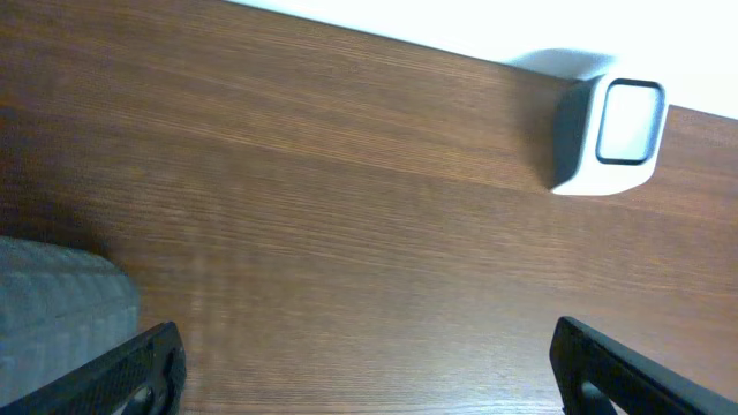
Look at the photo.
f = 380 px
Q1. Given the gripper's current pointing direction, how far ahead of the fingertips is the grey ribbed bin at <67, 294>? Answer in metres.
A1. 0.108 m

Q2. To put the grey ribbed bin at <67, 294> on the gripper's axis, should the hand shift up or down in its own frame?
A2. down

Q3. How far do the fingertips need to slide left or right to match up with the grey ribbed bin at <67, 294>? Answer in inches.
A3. 7.3 in left

